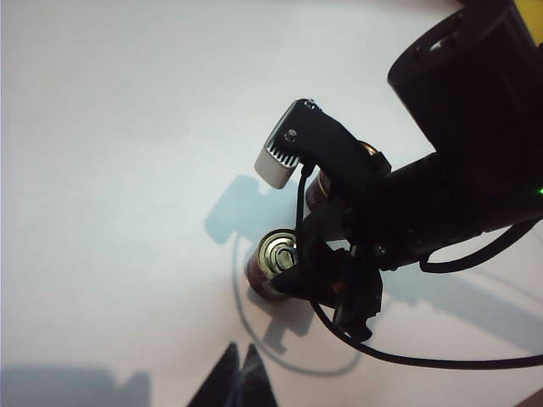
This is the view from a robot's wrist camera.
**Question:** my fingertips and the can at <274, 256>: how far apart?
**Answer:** 22.0cm

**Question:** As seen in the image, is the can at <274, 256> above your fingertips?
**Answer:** yes

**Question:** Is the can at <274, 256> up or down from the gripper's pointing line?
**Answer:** down

